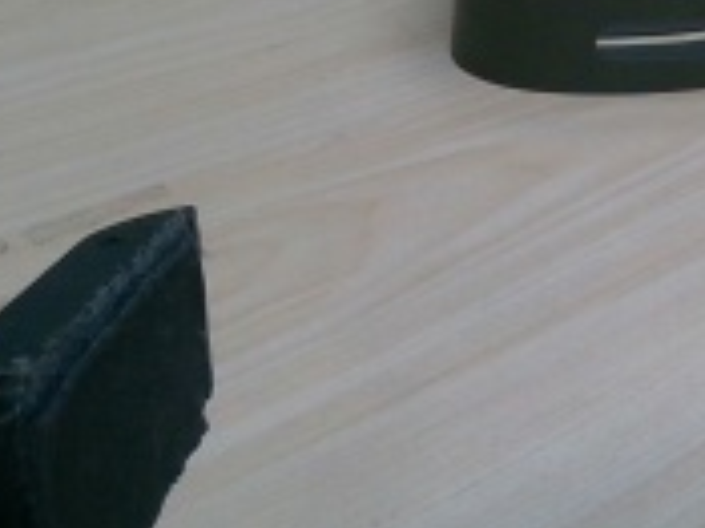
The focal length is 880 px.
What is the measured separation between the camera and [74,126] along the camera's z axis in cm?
29.3

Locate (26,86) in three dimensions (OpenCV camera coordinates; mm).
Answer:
(-109, -61, 310)

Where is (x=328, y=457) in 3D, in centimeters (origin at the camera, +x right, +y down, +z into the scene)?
(-0.5, 4.3, 20.1)

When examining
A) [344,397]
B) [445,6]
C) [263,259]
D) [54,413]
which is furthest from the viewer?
[445,6]

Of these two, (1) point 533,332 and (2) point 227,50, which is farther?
(2) point 227,50

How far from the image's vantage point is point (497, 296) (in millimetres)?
228

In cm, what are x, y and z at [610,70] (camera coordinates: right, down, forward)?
(8.5, -6.4, 27.8)

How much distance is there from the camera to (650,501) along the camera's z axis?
185mm

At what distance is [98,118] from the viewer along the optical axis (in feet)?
0.969

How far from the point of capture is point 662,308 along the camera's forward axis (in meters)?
0.220

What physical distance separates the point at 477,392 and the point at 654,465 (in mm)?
44

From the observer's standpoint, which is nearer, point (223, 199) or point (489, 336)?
point (489, 336)

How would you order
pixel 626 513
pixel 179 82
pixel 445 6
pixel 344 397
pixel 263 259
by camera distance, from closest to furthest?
pixel 626 513 < pixel 344 397 < pixel 263 259 < pixel 179 82 < pixel 445 6

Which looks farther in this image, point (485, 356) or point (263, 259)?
point (263, 259)

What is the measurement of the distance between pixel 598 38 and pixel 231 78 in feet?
0.412

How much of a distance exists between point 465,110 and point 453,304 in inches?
3.27

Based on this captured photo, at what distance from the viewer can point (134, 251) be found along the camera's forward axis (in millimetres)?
90

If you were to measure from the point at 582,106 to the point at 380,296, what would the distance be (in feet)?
0.338

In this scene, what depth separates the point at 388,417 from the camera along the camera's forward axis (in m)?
0.206

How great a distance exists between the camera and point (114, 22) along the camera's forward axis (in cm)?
33.6

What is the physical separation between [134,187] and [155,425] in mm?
189

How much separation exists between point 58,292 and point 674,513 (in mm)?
146

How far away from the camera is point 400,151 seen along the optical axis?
27.2cm
